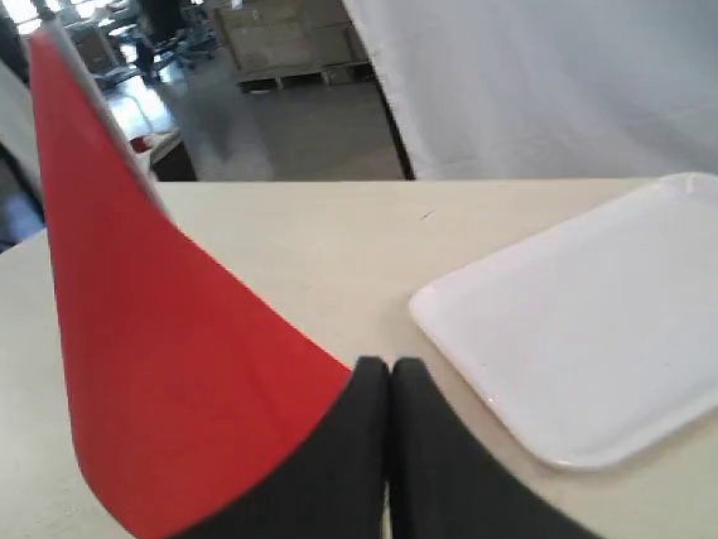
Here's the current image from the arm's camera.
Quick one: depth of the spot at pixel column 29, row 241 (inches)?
31.8 in from the camera.
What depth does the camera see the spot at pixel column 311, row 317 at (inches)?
It's 18.6 in away.
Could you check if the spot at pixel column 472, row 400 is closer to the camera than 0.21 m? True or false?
false
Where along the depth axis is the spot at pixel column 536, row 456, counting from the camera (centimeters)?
That's 29.5 cm.
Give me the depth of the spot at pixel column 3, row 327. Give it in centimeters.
Estimated at 62.1 cm.
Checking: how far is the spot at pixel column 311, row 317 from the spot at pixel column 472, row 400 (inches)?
6.6 in or so.
